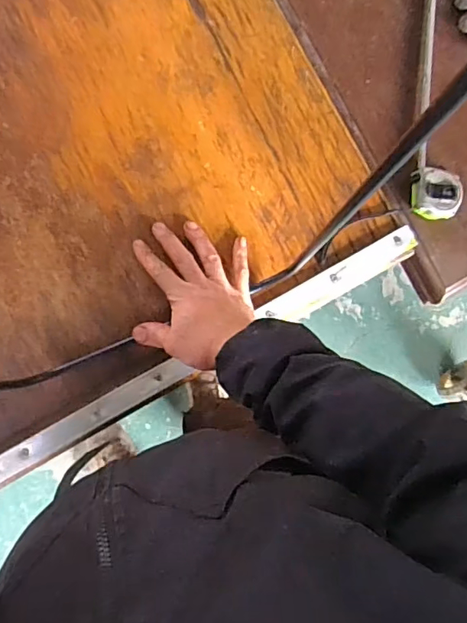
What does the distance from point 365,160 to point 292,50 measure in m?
0.167

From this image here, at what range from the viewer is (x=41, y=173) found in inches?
24.09

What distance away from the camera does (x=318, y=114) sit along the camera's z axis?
0.654 meters

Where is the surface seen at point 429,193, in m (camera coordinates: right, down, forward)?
(0.238, -0.145, 0.637)

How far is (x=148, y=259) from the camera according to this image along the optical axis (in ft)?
1.976

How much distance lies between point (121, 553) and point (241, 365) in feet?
0.737

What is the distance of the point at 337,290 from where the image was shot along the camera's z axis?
64.2cm

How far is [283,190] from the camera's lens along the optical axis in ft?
2.120

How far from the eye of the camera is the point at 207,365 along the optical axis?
21.21 inches

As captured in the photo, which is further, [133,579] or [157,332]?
[157,332]

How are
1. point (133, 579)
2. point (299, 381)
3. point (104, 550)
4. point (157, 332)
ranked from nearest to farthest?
point (133, 579), point (104, 550), point (299, 381), point (157, 332)

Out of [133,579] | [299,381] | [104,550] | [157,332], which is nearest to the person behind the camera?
[133,579]

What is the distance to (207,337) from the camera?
0.534 m

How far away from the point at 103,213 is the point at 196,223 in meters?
0.114

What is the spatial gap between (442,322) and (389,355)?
0.194m

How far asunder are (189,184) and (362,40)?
28.8cm

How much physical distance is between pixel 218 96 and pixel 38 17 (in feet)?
0.778

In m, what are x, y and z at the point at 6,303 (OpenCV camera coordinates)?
(-0.271, -0.010, 0.606)

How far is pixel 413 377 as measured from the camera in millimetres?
1452

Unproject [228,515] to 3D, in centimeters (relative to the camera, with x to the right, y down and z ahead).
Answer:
(-0.3, 11.3, 28.7)

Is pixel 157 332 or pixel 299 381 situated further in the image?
pixel 157 332

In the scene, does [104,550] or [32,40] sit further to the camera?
[32,40]

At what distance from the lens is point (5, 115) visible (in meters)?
0.606
